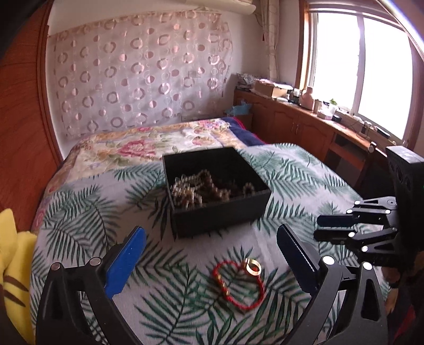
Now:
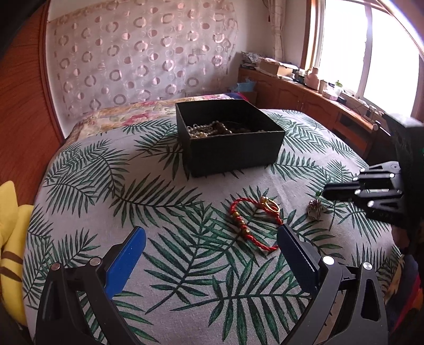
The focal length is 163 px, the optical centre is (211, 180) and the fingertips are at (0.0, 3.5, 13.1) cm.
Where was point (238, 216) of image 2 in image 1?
[220, 280]
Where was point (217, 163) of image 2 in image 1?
[202, 224]
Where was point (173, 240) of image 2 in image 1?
[162, 299]
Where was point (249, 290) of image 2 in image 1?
[227, 341]
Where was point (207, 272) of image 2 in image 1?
[191, 326]
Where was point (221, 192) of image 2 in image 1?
[206, 254]
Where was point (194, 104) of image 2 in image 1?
[181, 156]
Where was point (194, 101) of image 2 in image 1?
[180, 153]
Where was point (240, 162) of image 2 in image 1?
[226, 220]
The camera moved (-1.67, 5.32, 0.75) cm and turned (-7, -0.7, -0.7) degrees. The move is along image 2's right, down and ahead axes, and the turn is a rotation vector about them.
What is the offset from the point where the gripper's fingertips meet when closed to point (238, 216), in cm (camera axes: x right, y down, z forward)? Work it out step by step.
In image 1: (220, 280)
Lens distortion: too large to triangulate
Estimated depth ~ 16.1 cm
Right of the camera ~ 2.8 cm
Down from the camera ~ 3.7 cm
From the fingertips = (right, down, depth) - fingertips = (2.8, 3.7, 16.1) - (0.0, 3.5, 13.1) = (2.8, 0.2, 3.0) cm
If I closed now, would that point be between the fingertips? no
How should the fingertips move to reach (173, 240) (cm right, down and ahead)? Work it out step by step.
In image 1: (162, 299)
Lens distortion: too large to triangulate
Estimated depth ~ 14.3 cm
Right of the camera ~ -3.6 cm
Down from the camera ~ 5.6 cm
From the fingertips = (right, down, depth) - fingertips = (-3.6, 5.6, 14.3) - (0.0, 3.5, 13.1) = (-3.6, 2.1, 1.2) cm
If I closed now, would that point be between the fingertips? no
